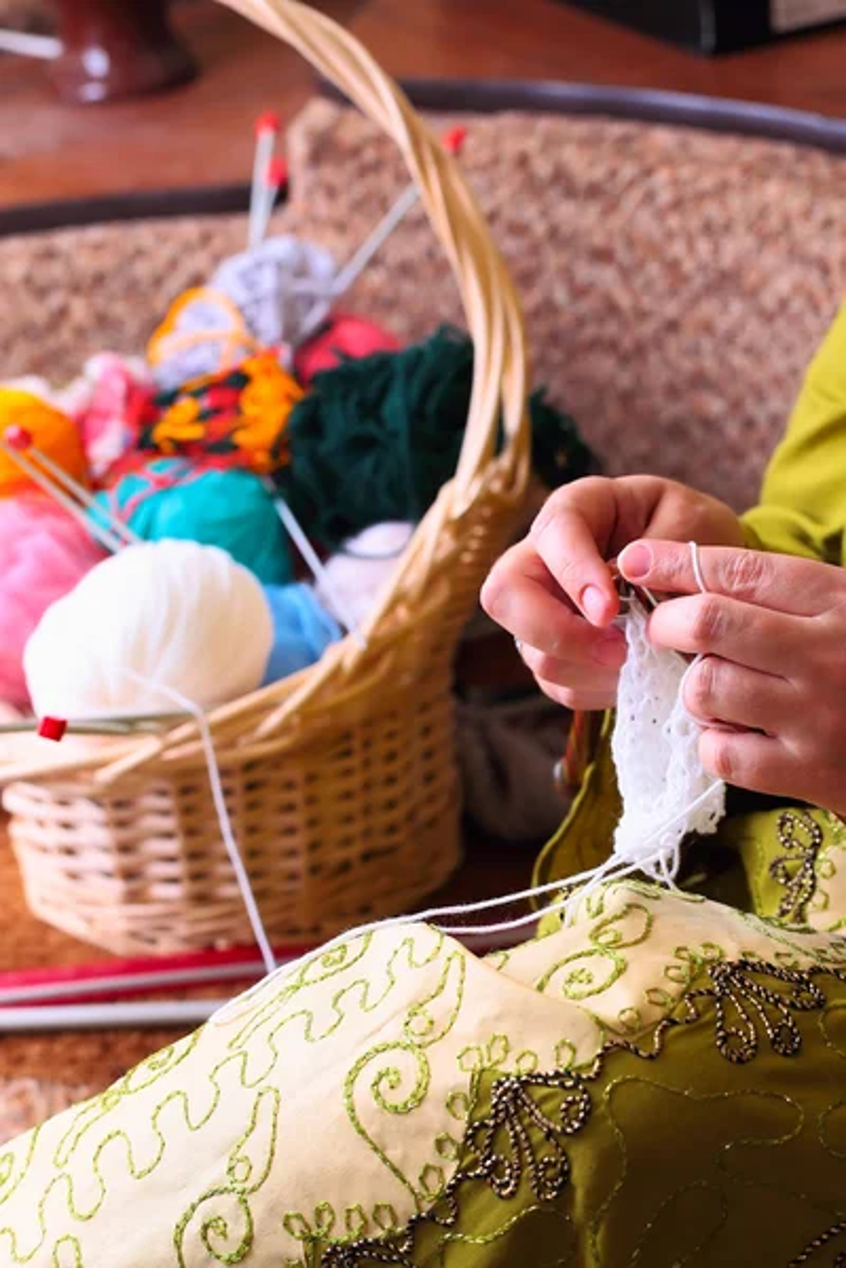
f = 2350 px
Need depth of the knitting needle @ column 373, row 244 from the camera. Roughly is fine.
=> Approx. 1.3 m.
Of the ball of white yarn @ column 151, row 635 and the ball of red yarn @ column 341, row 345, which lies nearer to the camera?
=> The ball of white yarn.
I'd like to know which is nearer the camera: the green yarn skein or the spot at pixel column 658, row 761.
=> The spot at pixel column 658, row 761.
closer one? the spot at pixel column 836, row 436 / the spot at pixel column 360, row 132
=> The spot at pixel column 836, row 436.
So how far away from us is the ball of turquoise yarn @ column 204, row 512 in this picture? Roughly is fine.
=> Approx. 1.2 m.
